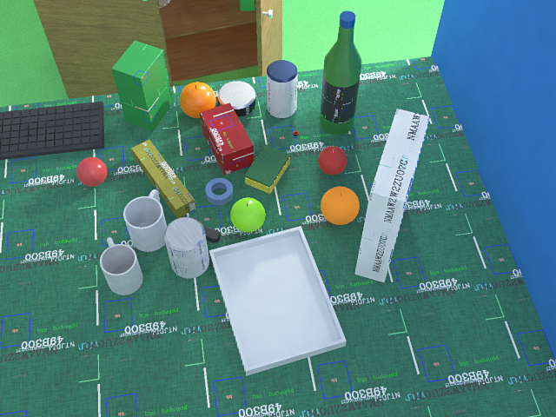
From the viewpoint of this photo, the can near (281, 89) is 148 centimeters away.
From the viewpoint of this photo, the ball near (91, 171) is 142 centimeters away.
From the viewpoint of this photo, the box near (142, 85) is 143 centimeters away.
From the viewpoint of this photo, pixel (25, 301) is 131 centimeters away.
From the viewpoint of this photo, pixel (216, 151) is 146 centimeters away.
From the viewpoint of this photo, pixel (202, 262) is 131 centimeters away.
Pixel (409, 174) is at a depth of 114 centimeters.
